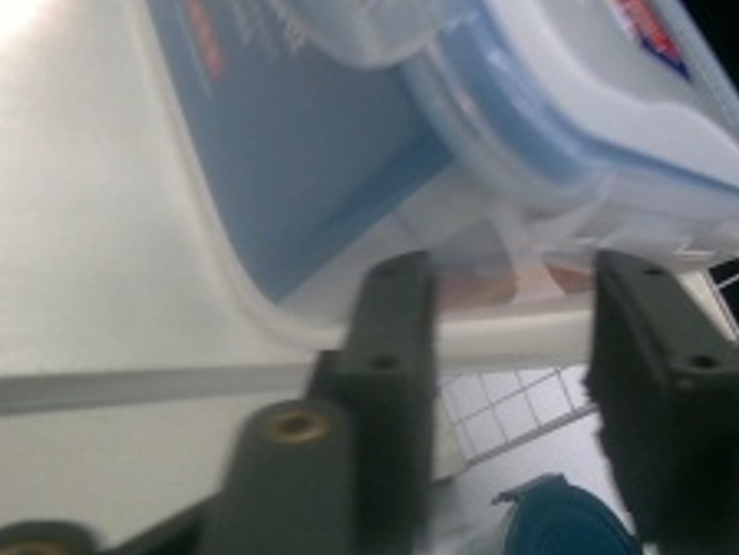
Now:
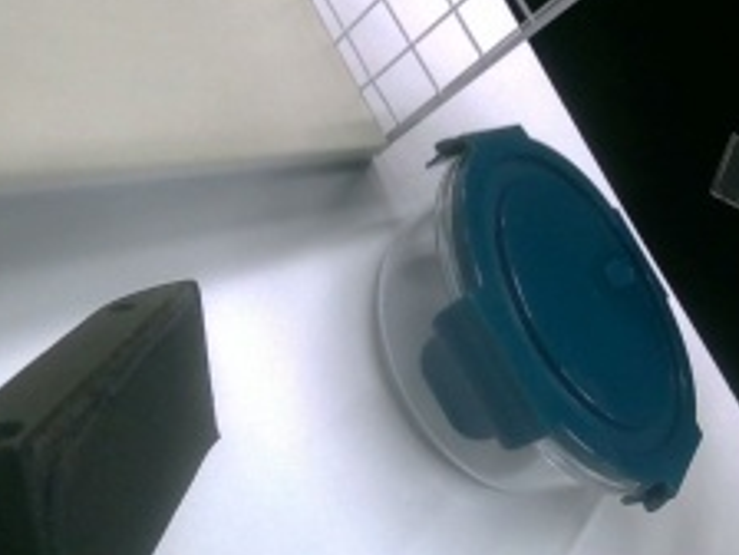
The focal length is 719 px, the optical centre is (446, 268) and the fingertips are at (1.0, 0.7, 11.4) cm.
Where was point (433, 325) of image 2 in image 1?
out of view
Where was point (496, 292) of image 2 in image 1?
out of view
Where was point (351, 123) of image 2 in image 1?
[444, 455]
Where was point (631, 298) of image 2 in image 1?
out of view
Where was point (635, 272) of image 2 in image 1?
out of view
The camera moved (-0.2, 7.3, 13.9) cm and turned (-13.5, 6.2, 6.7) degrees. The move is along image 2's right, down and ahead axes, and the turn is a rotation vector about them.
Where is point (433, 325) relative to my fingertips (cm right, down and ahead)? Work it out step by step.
In image 1: out of view, so can't triangulate
Depth ≈ 22.6 cm
Right of the camera = (x - centre x) · depth / focal length = (433 - 446) · 22.6 / 719 = -0.4 cm
Down from the camera = (y - centre y) · depth / focal length = (325 - 268) · 22.6 / 719 = 1.8 cm
From the fingertips = (right, down, depth) - fingertips = (-0.4, 1.8, 22.6) - (1.0, 0.7, 11.4) = (-1.4, 1.1, 11.2) cm
Between the fingers? no
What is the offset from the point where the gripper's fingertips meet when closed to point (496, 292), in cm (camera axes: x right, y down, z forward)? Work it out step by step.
In image 1: out of view, so can't triangulate
Depth ≈ 23.1 cm
Right of the camera = (x - centre x) · depth / focal length = (496 - 446) · 23.1 / 719 = 1.6 cm
Down from the camera = (y - centre y) · depth / focal length = (292 - 268) · 23.1 / 719 = 0.8 cm
From the fingertips = (right, down, depth) - fingertips = (1.6, 0.8, 23.1) - (1.0, 0.7, 11.4) = (0.6, 0.1, 11.7) cm
Between the fingers? no
